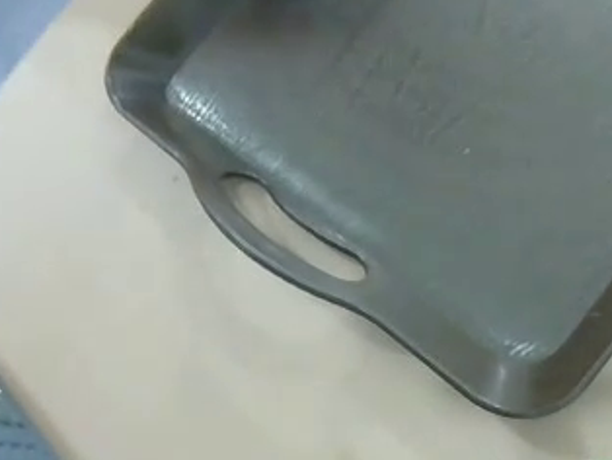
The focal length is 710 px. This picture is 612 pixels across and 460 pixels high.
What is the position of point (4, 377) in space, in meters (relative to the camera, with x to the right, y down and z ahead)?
(-0.171, 0.080, 0.370)

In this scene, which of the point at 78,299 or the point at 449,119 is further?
the point at 78,299

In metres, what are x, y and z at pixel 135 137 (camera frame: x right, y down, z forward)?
(-0.094, -0.052, 0.383)

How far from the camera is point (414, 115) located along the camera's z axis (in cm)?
32.6

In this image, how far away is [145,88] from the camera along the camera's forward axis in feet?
1.218

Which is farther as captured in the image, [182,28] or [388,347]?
[182,28]

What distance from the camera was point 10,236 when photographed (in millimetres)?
395

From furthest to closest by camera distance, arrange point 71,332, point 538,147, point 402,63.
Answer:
point 71,332
point 402,63
point 538,147

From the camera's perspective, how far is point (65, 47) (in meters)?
0.422

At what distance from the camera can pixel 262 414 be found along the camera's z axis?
31.5 cm

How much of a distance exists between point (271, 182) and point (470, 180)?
0.095 m

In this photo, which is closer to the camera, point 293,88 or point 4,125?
point 293,88

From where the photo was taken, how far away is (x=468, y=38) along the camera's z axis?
32.7 cm

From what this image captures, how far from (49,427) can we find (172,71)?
8.02 inches

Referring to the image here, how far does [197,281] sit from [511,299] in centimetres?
15.1

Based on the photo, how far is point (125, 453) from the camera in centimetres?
33.2

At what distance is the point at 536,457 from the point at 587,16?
0.204m

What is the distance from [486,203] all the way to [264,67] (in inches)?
5.38

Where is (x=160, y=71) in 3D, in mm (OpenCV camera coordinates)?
(-79, -88, 377)

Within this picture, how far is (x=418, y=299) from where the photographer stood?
29.8cm

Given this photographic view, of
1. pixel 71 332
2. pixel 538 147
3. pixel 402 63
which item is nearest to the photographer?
pixel 538 147

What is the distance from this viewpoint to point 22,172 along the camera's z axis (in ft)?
1.329

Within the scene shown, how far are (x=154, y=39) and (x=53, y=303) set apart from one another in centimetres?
15.3
